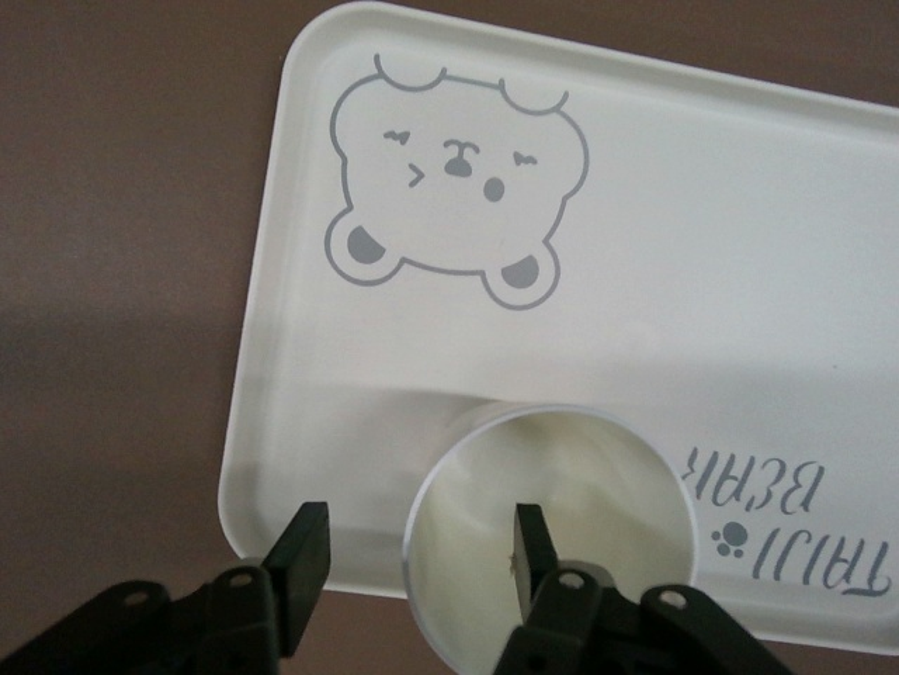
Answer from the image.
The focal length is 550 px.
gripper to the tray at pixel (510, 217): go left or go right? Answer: right
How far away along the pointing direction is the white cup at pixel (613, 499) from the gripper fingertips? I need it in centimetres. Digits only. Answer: 3.9
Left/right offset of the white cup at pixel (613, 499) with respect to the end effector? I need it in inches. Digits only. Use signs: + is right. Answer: 2.7
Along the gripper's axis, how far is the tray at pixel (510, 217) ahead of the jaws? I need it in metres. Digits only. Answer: 0.064
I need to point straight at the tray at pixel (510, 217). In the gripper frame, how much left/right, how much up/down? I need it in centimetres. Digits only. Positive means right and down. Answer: 3.3, -10.8
